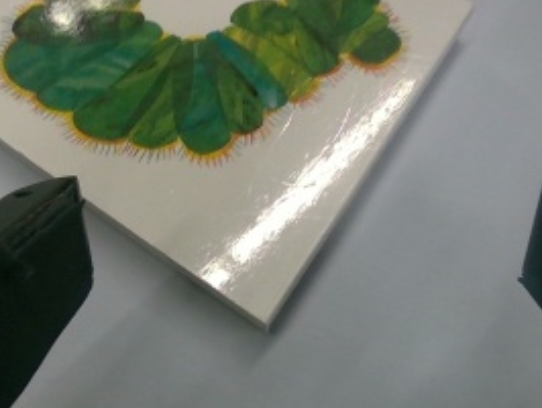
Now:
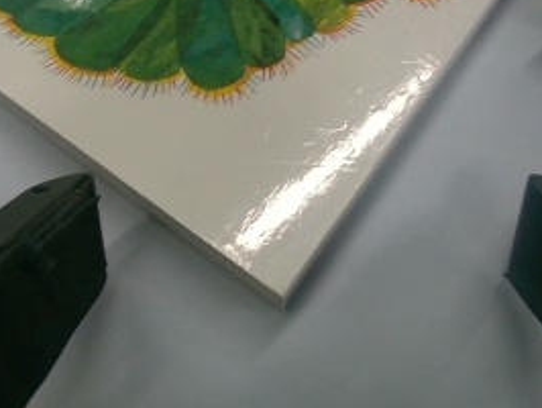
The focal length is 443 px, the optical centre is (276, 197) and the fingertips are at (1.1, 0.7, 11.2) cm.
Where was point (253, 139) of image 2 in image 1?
[239, 194]
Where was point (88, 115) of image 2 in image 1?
[104, 178]
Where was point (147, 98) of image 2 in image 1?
[152, 163]
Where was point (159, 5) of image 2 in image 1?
[158, 81]
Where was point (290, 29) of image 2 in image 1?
[266, 100]
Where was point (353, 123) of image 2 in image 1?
[320, 177]
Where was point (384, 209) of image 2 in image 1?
[348, 250]
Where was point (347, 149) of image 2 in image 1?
[315, 199]
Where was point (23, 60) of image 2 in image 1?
[47, 132]
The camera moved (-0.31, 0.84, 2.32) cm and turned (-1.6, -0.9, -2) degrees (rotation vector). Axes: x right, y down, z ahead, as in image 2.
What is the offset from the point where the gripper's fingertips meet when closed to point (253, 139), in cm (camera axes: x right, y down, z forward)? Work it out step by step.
Same point in image 1: (239, 194)
Lens distortion: small
Without the rotation = (239, 194) rotated by (1.6, 0.9, 2) degrees = (246, 180)
Parallax in y = 180 - 139 = 41 px
Pixels from centre = 180 - 197 = -17 px
Depth = (focal length * move down - pixels from centre * move ahead) / parallax = (443 * 0.84 - (-17) * 2.32) / 41 = (372.12 - (-39.44)) / 41 = 411.56 / 41 = 10.0 cm
Right of the camera = (x - centre x) * depth / focal length = (253 - 276) * 10.0 / 443 = -0.5 cm
Down from the camera = (y - centre y) * depth / focal length = (139 - 197) * 10.0 / 443 = -1.3 cm
Offset = (right, down, depth) - fingertips = (-0.5, -1.3, 10.0) - (1.1, 0.7, 11.2) = (-1.6, -2.0, -1.2) cm
Is that point where the fingertips would close? no
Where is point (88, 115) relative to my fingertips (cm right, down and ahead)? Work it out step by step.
Same point in image 1: (104, 178)
Lens distortion: small
Without the rotation = (104, 178) rotated by (1.6, 0.9, 2) degrees = (113, 160)
Parallax in y = 160 - 115 = 45 px
Pixels from centre = 160 - 197 = -37 px
Depth = (focal length * move down - pixels from centre * move ahead) / parallax = (443 * 0.84 - (-37) * 2.32) / 45 = (372.12 - (-85.84)) / 45 = 457.96 / 45 = 10.2 cm
Right of the camera = (x - centre x) * depth / focal length = (88 - 276) * 10.2 / 443 = -4.3 cm
Down from the camera = (y - centre y) * depth / focal length = (115 - 197) * 10.2 / 443 = -1.9 cm
Offset = (right, down, depth) - fingertips = (-4.3, -1.9, 10.2) - (1.1, 0.7, 11.2) = (-5.4, -2.6, -1.0) cm
Is that point where the fingertips would close? no
